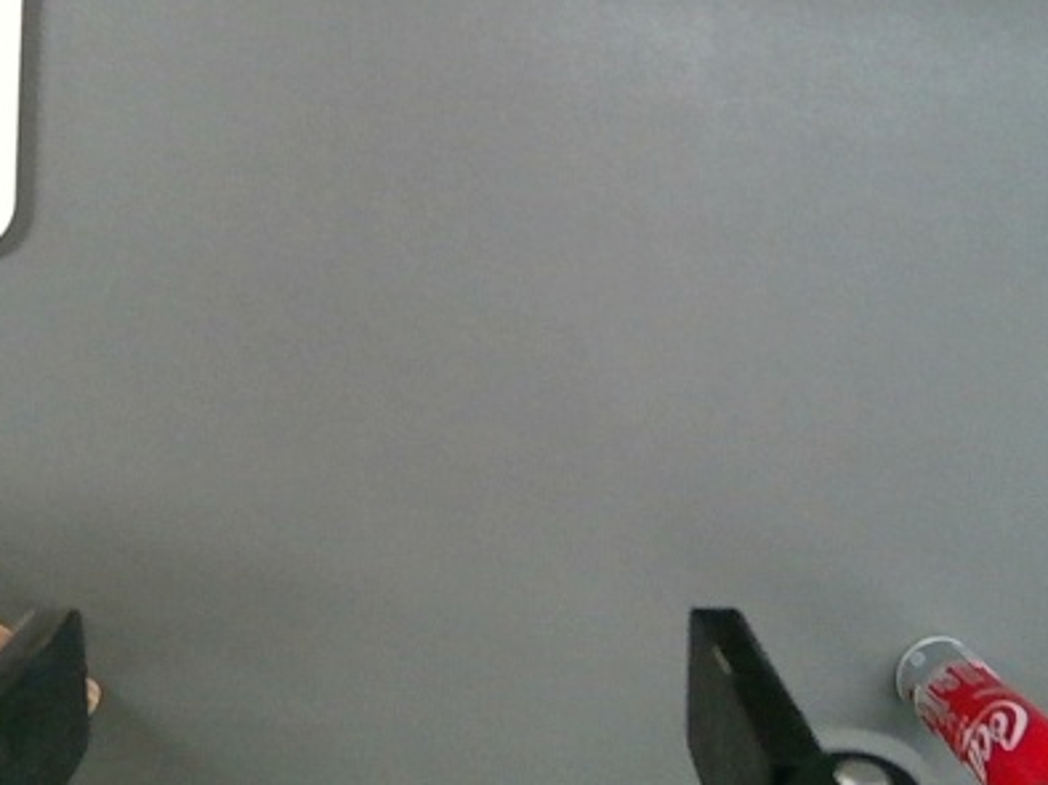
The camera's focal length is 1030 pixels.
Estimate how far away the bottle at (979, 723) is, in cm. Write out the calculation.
Actual size: about 4.8 cm
Opposite edges: (952, 751), (1014, 689)
Apparent size = sqrt((1014 - 952)^2 + (751 - 689)^2) = 88 px
Depth = focal length * actual size / apparent size = 1030 * 4.8 / 88 = 56.2 cm
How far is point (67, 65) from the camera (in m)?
0.589
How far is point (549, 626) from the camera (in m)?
0.620
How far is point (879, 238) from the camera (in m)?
0.608
